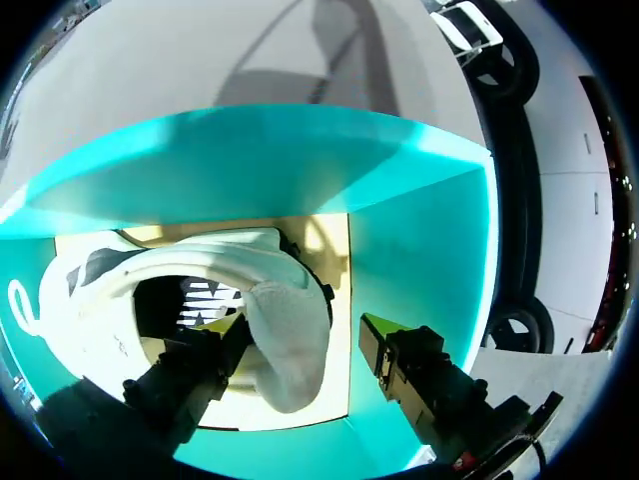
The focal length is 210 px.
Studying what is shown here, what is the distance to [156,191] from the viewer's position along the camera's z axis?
66 mm

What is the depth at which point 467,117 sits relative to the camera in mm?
228

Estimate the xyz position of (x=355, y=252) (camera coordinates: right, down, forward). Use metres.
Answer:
(0.038, 0.012, 0.175)

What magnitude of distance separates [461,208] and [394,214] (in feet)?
0.16

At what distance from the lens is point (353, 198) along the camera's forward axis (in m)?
0.12

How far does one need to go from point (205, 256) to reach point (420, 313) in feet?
0.36

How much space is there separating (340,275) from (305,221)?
59 mm

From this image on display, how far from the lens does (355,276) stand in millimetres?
179

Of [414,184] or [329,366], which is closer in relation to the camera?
[414,184]

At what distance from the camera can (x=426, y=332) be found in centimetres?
7.3

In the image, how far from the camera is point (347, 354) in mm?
199

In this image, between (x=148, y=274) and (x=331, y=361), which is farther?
(x=331, y=361)

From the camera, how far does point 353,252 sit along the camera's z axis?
7.04 inches

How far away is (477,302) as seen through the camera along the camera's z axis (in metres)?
0.06

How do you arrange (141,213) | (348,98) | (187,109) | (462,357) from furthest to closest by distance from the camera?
1. (348,98)
2. (187,109)
3. (141,213)
4. (462,357)

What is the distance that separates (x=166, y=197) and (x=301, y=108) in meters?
0.07

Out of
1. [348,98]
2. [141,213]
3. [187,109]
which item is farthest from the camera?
[348,98]

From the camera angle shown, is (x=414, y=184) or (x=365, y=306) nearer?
(x=414, y=184)

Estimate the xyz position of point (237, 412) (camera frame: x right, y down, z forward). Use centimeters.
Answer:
(-8.7, 20.6, 17.4)

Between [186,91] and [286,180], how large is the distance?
0.18 meters

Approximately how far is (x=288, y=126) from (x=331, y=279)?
0.16 metres

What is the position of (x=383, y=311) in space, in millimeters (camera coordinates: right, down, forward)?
(51, 51, 136)

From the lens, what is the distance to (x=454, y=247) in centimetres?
7.5
